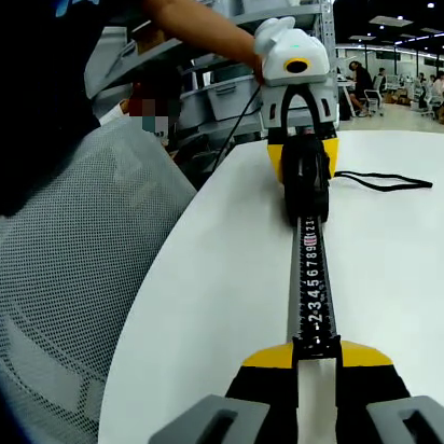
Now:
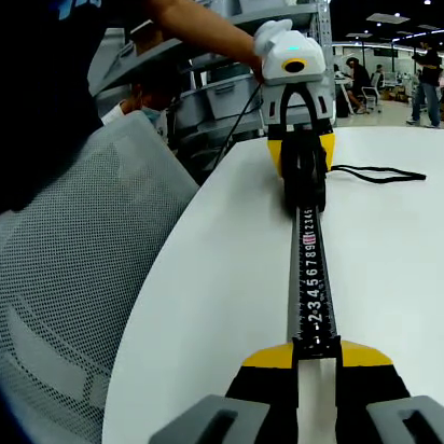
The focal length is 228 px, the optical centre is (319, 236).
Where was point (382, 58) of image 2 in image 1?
[384, 61]
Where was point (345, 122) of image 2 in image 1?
[347, 125]
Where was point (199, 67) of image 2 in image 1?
[202, 67]
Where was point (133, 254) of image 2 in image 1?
[128, 259]
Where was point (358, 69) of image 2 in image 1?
[360, 72]
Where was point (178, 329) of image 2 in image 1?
[173, 340]
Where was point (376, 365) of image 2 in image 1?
on the gripper
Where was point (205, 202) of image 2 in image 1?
[203, 206]
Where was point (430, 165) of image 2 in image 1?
[435, 171]
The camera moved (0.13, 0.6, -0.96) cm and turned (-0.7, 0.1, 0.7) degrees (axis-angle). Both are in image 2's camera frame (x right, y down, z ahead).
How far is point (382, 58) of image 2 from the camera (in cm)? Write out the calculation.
In image 1: (384, 61)
Lens distortion: too large to triangulate
Depth ≈ 452.1 cm
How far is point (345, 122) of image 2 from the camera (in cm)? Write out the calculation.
In image 1: (347, 125)
Lens distortion: too large to triangulate
Depth ≈ 349.4 cm
